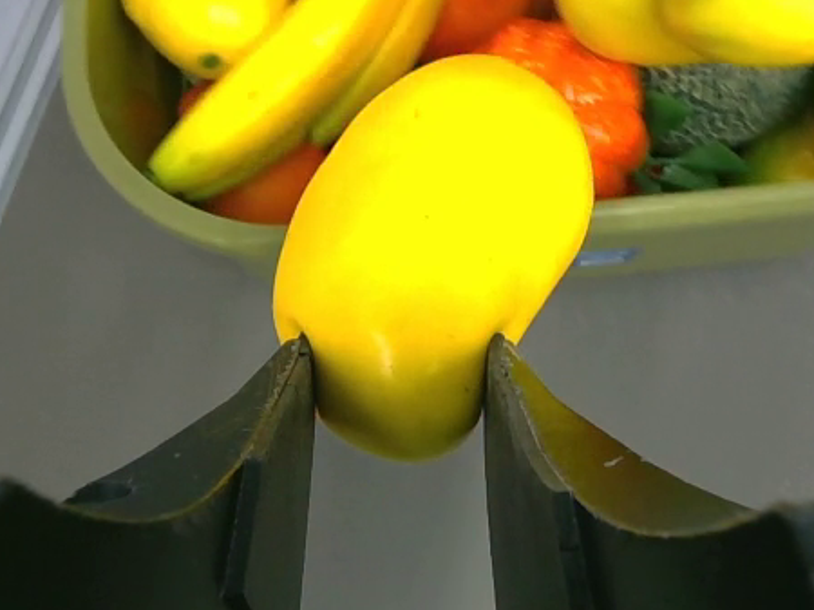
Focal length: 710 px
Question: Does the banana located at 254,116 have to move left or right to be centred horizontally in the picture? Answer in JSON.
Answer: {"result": "right"}

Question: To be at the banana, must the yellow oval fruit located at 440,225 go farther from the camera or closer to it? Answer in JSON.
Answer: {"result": "farther"}

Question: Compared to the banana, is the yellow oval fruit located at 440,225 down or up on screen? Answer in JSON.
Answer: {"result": "down"}

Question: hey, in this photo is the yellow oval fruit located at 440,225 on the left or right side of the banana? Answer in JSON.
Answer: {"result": "right"}

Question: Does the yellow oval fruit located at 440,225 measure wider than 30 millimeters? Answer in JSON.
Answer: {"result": true}

